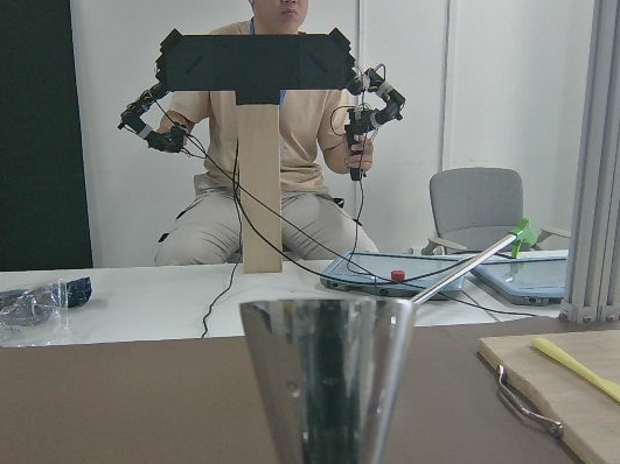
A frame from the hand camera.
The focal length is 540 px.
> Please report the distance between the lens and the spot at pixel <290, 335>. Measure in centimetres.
13.4 cm
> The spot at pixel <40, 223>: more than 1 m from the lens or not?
yes
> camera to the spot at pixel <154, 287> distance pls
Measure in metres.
1.198 m
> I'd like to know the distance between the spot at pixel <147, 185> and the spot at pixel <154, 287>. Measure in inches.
53.2 in
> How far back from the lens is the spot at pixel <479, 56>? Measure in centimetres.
258.7 cm
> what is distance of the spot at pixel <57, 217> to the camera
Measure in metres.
2.317 m
